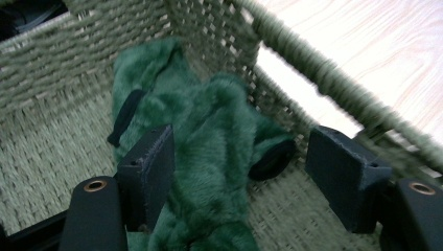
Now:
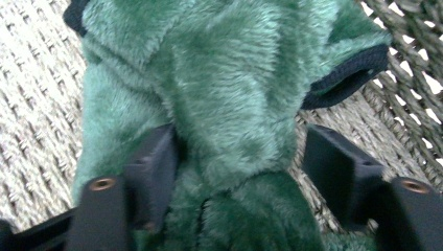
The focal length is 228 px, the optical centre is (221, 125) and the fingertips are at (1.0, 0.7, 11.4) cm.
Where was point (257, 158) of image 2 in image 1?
[220, 211]
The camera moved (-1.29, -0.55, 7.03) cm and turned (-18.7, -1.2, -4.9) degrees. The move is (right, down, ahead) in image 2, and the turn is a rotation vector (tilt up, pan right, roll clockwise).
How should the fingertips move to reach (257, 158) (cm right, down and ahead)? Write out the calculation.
In image 1: (220, 211)
Lens distortion: small
Corrected for the turn = (220, 211) rotated by (18.7, 1.2, 4.9) degrees = (221, 133)
Disparity in x = 221 - 257 = -36 px
Pixels from centre = 221 - 221 = 0 px
Depth = (focal length * move right - pixels from centre * move ahead) / disparity = (228 * (-1.29) - 0 * 7.03) / (-36) = (-294.12 - 0) / (-36) = -294.12 / (-36) = 8.2 cm
Right of the camera = (x - centre x) * depth / focal length = (257 - 221) * 8.2 / 228 = 1.3 cm
Down from the camera = (y - centre y) * depth / focal length = (158 - 125) * 8.2 / 228 = 1.2 cm
From the fingertips = (right, down, depth) - fingertips = (1.3, 1.2, 8.2) - (1.0, 0.7, 11.4) = (0.3, 0.5, -3.2) cm
Would the fingertips close on that exact spot? maybe
